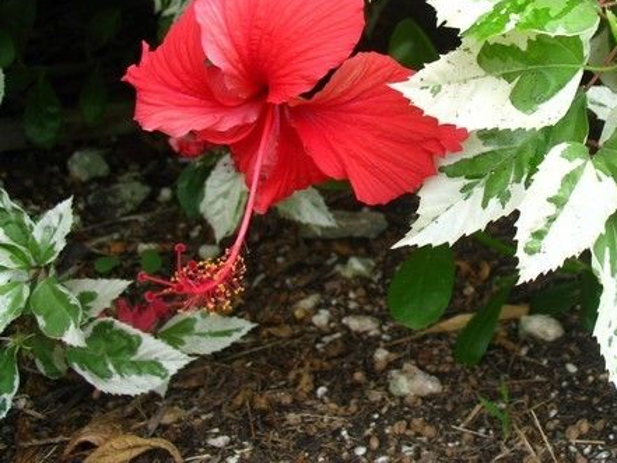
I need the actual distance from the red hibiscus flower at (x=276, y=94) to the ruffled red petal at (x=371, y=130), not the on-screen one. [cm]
3.7
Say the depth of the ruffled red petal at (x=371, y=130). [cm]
59.3
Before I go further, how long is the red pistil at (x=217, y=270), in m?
0.082
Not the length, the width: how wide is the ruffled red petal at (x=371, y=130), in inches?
2.0
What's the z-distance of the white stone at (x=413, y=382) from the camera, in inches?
30.5
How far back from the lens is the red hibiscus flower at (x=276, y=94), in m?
0.586
